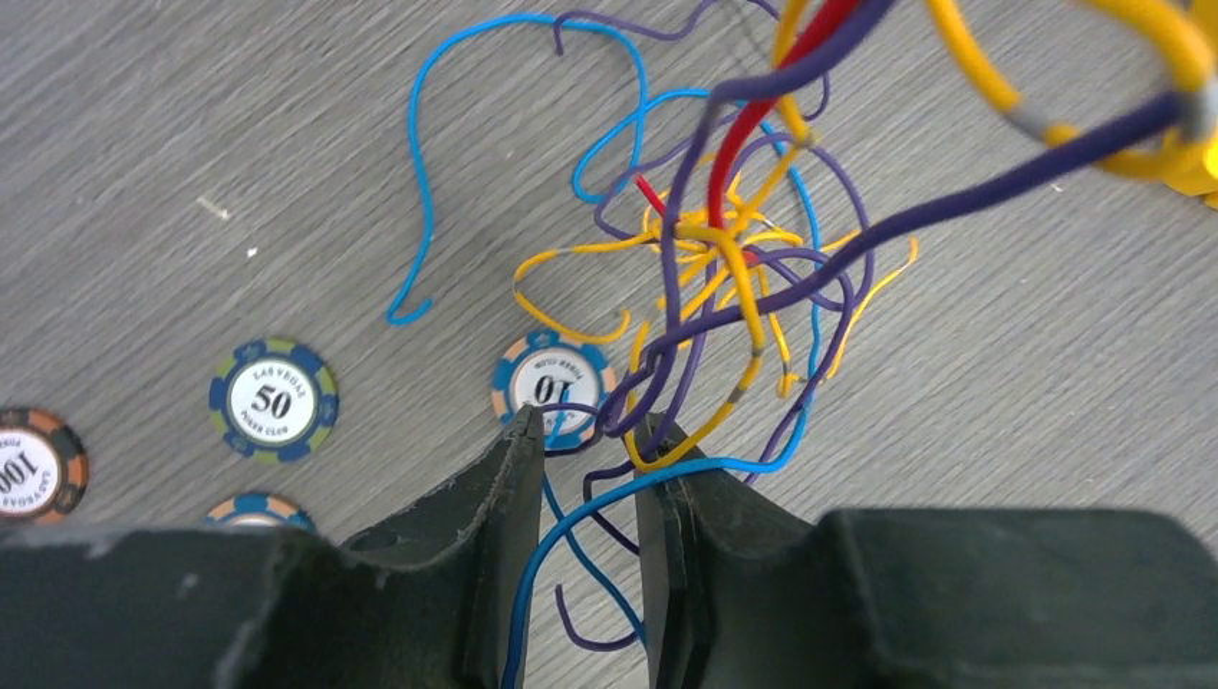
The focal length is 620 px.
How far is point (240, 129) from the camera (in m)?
0.193
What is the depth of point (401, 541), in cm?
7.2
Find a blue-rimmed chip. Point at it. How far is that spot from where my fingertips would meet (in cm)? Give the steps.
Where the fingertips would meet: pixel (595, 423), depth ≈ 14.9 cm
Blue-rimmed chip: pixel (272, 395), depth ≈ 19.8 cm
Forward = object depth - fingertip depth = 19.8 - 14.9 = 4.9 cm
Right of the fingertips ≈ -10.5 cm
Down from the fingertips ≈ -0.3 cm
Distance = √(forward² + right² + down²) = √(4.9² + (-10.5)² + (-0.3)²) = 11.6 cm
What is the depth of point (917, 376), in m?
0.210
